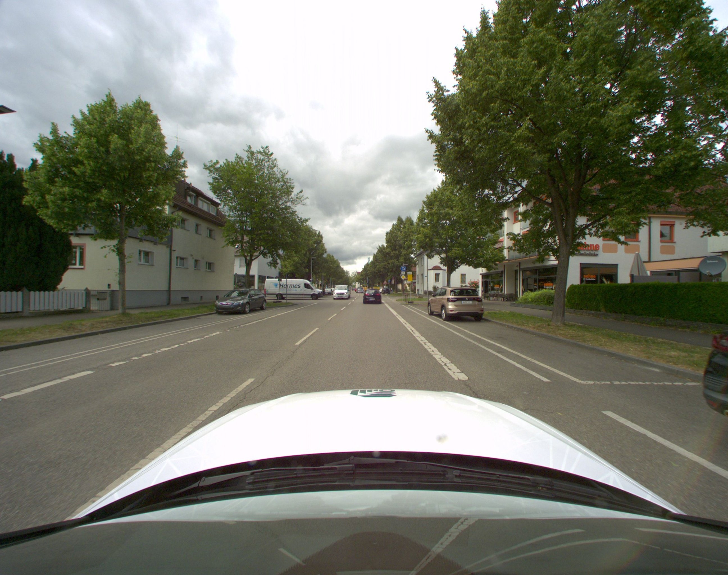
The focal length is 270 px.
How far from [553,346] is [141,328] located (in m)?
13.8

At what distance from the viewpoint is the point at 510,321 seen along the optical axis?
11291 mm

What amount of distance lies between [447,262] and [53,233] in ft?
75.7

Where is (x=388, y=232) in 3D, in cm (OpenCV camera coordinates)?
(361, -982, 5047)

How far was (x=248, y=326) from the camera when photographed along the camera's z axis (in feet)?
35.4

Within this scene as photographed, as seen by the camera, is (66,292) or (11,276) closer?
(11,276)

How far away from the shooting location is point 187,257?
67.5 ft

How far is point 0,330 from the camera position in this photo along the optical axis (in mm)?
7958

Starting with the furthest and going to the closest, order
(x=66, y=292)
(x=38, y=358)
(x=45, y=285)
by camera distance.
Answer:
(x=66, y=292) → (x=45, y=285) → (x=38, y=358)

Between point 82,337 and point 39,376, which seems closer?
point 39,376

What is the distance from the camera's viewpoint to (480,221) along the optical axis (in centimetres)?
1242

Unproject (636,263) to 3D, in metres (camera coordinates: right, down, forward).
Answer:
(17.45, -1.45, 17.77)

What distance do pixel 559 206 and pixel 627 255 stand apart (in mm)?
17058

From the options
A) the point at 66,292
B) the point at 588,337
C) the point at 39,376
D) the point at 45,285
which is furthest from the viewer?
the point at 66,292

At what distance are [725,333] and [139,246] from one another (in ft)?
72.3

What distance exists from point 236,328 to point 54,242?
31.8 ft

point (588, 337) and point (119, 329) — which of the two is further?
point (119, 329)

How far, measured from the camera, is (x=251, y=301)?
1664cm

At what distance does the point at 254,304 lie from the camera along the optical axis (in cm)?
1732

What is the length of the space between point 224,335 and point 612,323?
45.1ft

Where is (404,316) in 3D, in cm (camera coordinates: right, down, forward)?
(185, 157, 1429)

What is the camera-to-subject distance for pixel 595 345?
22.5 feet

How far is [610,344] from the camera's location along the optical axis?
6796mm
